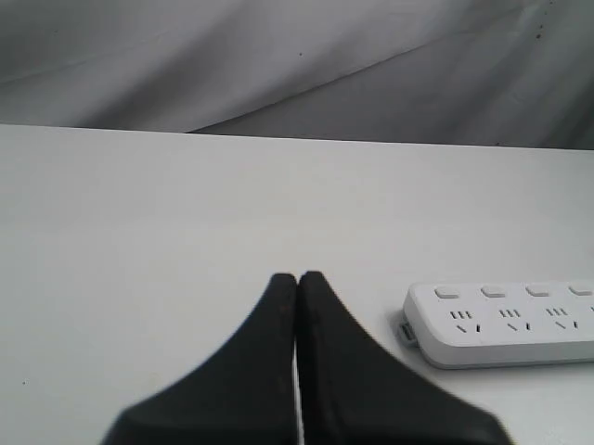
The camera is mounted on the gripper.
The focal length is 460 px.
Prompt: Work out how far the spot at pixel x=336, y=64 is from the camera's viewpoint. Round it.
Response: 0.90 m.

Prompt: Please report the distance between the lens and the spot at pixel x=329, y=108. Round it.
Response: 0.95 m.

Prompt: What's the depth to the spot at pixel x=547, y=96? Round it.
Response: 1.04 m.

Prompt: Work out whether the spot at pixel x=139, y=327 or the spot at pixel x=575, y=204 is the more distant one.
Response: The spot at pixel x=575, y=204.

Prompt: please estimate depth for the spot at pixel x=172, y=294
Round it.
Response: 0.38 m.

